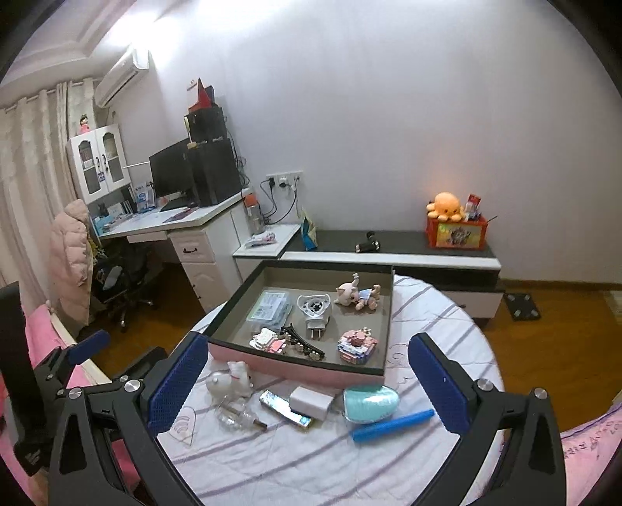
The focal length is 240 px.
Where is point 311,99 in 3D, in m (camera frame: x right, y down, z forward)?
(0.034, -0.932, 1.103)

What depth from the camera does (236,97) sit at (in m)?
1.20

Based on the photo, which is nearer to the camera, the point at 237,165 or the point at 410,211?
the point at 410,211

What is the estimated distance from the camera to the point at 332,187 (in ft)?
4.47

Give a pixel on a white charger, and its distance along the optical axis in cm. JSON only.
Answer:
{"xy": [311, 401], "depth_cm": 26.1}

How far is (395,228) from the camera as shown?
4.476ft

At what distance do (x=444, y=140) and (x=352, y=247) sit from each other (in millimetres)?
803

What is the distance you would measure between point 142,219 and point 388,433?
6.727 ft

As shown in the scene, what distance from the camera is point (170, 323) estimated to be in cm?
157.9

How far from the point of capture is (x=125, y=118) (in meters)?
1.50

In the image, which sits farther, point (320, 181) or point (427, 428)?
point (320, 181)

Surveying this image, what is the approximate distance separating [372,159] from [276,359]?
1.21m

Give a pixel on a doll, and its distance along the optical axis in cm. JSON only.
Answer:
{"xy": [357, 297], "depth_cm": 41.6}

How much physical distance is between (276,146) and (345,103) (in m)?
0.49

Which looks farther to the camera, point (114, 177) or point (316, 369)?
point (114, 177)

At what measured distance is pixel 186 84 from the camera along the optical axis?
3.962 feet

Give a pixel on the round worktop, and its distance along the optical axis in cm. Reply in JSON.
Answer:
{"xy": [447, 311], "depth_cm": 37.1}

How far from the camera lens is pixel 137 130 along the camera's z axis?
5.058ft

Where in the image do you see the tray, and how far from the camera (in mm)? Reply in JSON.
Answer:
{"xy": [299, 369], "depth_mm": 299}

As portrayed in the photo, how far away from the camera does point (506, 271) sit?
120.7 centimetres

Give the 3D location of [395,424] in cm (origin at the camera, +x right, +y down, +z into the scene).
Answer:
(10.4, 18.1, 21.8)

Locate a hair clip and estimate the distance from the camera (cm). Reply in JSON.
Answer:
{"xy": [301, 344], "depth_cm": 36.0}

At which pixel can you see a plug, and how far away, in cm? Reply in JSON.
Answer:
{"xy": [315, 311], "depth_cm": 39.1}
